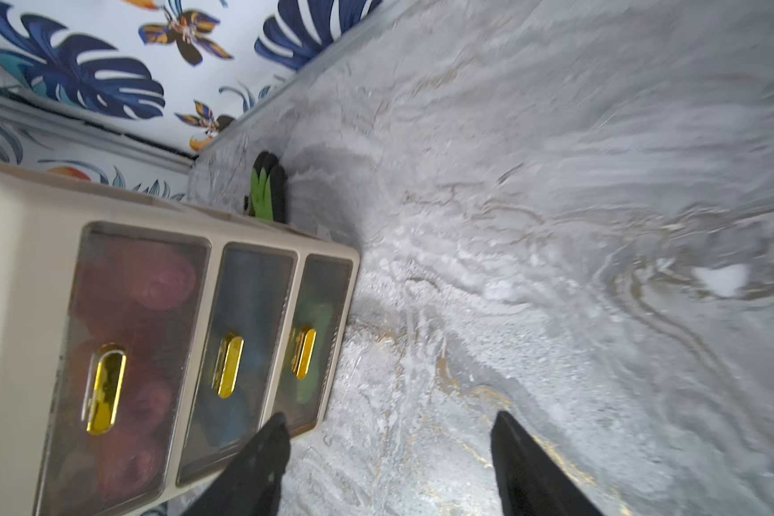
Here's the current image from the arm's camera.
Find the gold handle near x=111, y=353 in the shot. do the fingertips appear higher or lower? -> Lower
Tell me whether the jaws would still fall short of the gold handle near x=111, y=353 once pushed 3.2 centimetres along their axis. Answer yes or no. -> Yes
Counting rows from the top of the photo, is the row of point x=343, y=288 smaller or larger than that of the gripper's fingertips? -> Smaller
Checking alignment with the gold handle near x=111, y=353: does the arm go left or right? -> Left
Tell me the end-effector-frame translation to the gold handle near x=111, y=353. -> Left by 16.7 centimetres, down by 3.6 centimetres, forward by 7.0 centimetres
